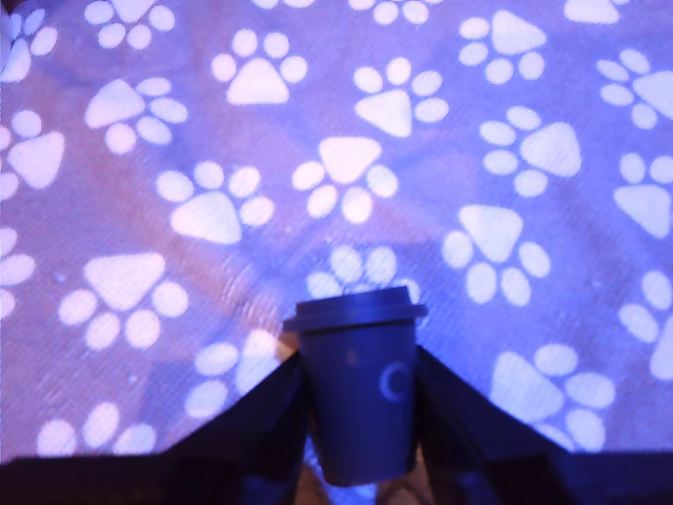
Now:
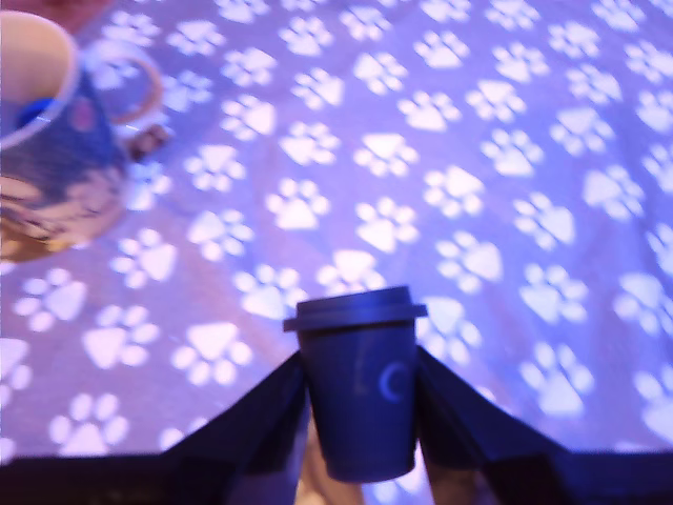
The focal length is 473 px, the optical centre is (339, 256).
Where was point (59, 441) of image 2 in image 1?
out of view
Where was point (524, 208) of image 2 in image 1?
[612, 72]
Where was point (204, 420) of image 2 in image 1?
[108, 407]
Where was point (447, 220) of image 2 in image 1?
[496, 90]
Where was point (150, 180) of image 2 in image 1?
[32, 37]
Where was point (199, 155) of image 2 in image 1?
[108, 0]
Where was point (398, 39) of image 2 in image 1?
out of view
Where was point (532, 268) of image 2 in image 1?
[630, 160]
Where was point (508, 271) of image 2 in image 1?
[593, 165]
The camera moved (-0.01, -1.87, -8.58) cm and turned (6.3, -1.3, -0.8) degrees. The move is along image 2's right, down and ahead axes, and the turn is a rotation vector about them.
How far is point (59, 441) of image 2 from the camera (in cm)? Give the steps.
Same point in image 1: out of view, so can't triangulate
Estimated depth: about 20.7 cm
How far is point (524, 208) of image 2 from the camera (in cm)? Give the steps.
Same point in image 1: (612, 72)
Lens distortion: small
Without the rotation = (612, 72) rotated by (-6.3, 1.3, 0.8) degrees = (619, 131)
Disparity in x = 619 - 524 = 95 px
Pixels from centre = 619 - 339 = 280 px
Depth = (focal length * move right - pixels from centre * move ahead) / disparity = (473 * (-0.01) - 280 * (-8.58)) / 95 = (-4.73 - (-2402.4)) / 95 = 2397.67 / 95 = 25.2 cm
